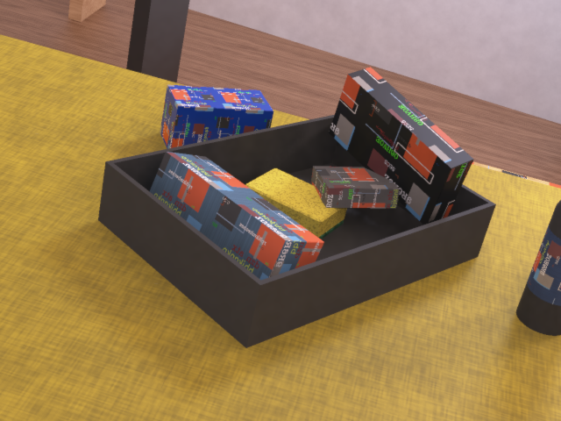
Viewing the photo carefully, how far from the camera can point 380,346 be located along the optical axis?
1.029 m

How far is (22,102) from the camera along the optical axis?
1355mm

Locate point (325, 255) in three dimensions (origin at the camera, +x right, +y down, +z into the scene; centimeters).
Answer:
(5.2, 5.2, 115.8)

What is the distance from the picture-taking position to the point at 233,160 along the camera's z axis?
123.2 cm

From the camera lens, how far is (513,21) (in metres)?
3.698

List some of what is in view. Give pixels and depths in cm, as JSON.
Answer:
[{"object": "box", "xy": [400, 145], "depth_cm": 119.1}]

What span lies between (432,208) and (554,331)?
19.7cm

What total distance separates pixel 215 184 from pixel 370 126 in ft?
0.805

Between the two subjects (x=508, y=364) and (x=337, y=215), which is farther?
(x=337, y=215)

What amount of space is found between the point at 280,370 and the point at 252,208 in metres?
0.180

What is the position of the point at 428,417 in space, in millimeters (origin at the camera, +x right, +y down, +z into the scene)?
(139, 194, 946)

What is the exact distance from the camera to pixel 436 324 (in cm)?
108.4

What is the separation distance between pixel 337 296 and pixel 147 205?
0.721 ft

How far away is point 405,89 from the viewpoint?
3.786 meters

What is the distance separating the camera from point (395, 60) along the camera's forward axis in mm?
3905

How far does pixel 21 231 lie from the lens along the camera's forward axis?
108.2 cm

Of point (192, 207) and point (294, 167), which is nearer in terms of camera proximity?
point (192, 207)

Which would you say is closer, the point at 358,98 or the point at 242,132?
the point at 358,98
